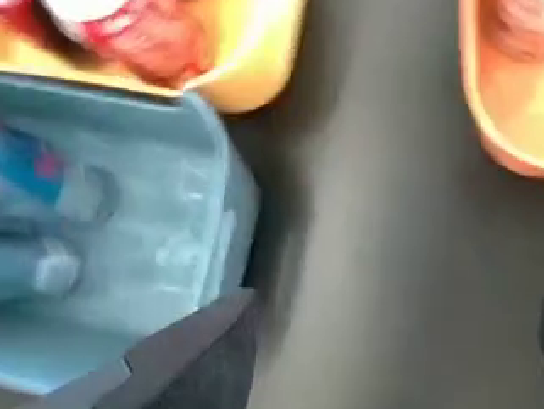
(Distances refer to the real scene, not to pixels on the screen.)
Going straight from point [394, 311] to point [102, 167] covers 0.26 m.
In the real scene, point [7, 60] and point [149, 291] are separated by 0.22 m, point to point.
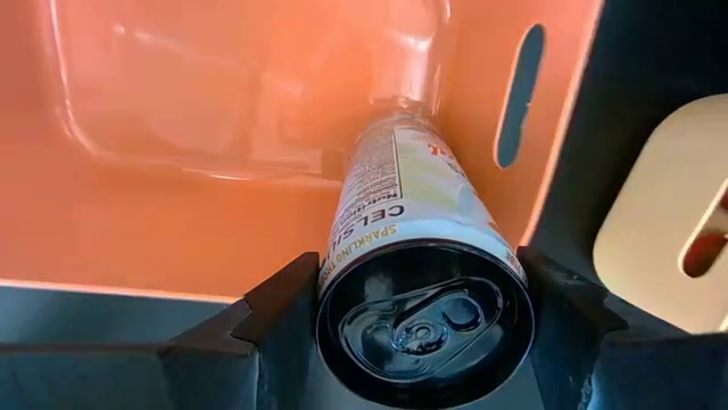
Going straight from point [662, 97] to point [408, 339] covers 0.28 m.
In the real scene, point [193, 49] and point [633, 231] are separated by 0.30 m, point to point.
